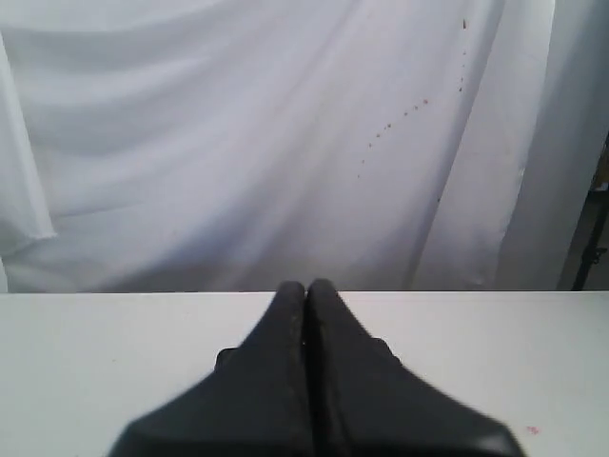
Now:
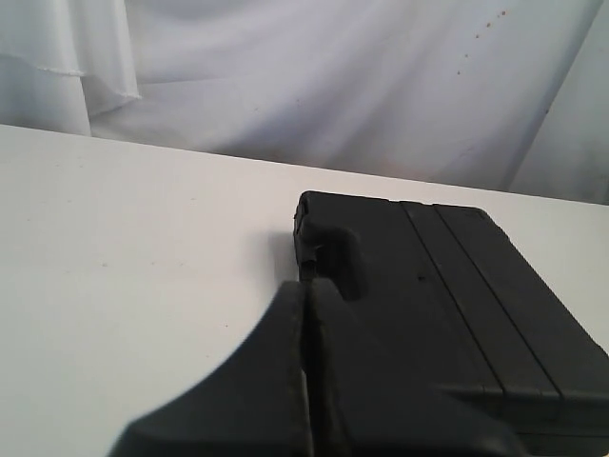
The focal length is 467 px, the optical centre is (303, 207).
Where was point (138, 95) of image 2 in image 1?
[53, 233]
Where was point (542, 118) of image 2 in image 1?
[434, 210]
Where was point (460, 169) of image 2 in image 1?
[370, 260]
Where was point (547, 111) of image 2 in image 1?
[437, 204]
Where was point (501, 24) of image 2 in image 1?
[387, 138]
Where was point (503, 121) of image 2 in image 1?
[401, 216]
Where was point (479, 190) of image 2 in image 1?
[383, 296]
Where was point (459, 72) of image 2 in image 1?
[356, 180]
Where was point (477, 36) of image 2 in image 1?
[367, 149]
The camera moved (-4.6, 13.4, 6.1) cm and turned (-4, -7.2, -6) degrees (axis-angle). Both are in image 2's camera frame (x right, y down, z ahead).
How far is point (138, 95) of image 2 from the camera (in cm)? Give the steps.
In image 1: (53, 233)
Lens distortion: small
With the camera's turn undone = (53, 233) rotated by (4, 7.2, 6) degrees = (124, 178)
Disparity in y = 178 - 95 = 83 px
Pixels from centre = 178 - 207 = -29 px
Depth = (focal length · move down - pixels from centre · move ahead) / disparity = (467 · 13.4 - (-29) · 6.1) / 83 = (6257.8 - (-176.9)) / 83 = 6434.7 / 83 = 77.5 cm
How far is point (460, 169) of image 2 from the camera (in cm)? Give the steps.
In image 1: (370, 260)
Lens distortion: small
With the camera's turn undone = (370, 260) rotated by (4, 7.2, 6) degrees = (426, 238)
Disparity in y = 238 - 169 = 69 px
Pixels from centre = 238 - 207 = 31 px
Depth = (focal length · move down - pixels from centre · move ahead) / disparity = (467 · 13.4 - 31 · 6.1) / 69 = (6257.8 - 189.1) / 69 = 6068.7 / 69 = 88.0 cm
